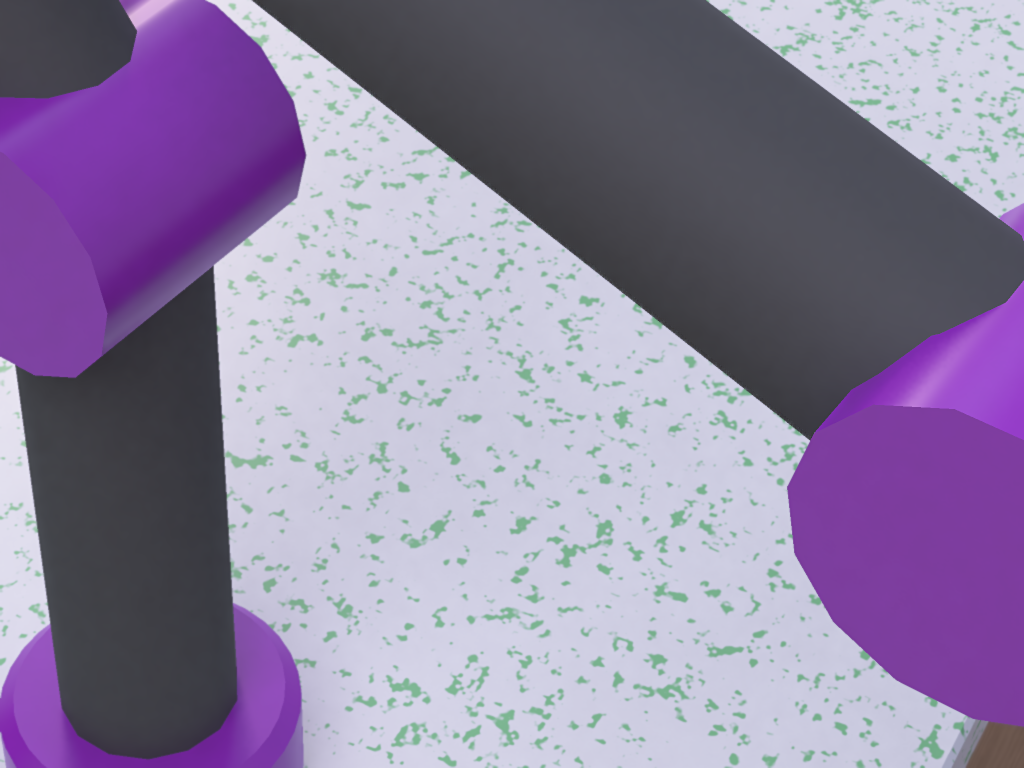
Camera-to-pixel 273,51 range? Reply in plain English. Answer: About 85.8 cm from the camera.
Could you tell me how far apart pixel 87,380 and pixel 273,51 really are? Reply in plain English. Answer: It comes to 38.0 cm.
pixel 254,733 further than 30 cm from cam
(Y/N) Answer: Y
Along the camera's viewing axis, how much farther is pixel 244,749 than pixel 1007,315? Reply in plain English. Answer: I'd say 24.5 cm.
